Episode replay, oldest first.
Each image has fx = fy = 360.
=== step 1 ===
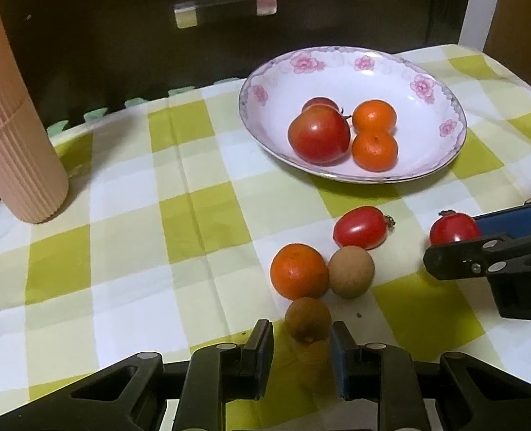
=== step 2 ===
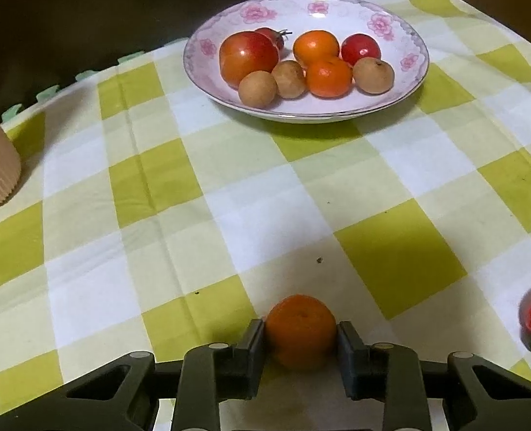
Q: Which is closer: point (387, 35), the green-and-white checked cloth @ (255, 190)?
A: The green-and-white checked cloth @ (255, 190).
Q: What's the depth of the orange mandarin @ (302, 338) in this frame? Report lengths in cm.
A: 13.8cm.
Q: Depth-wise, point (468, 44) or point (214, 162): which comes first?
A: Point (214, 162).
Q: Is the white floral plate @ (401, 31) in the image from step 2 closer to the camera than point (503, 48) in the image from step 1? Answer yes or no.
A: Yes.
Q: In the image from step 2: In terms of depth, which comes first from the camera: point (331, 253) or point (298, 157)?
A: Point (331, 253).
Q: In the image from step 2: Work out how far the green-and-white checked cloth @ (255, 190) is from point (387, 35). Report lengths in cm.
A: 18.7cm.
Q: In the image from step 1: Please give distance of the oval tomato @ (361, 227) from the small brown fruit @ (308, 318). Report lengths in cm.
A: 6.7cm.
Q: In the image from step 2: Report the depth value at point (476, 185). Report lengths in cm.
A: 20.8cm.
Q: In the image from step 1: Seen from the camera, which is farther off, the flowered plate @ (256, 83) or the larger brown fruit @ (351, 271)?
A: The flowered plate.
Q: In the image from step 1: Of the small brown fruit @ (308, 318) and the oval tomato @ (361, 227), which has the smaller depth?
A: The small brown fruit.
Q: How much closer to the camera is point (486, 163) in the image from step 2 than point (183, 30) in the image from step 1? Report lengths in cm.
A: 9.2cm.
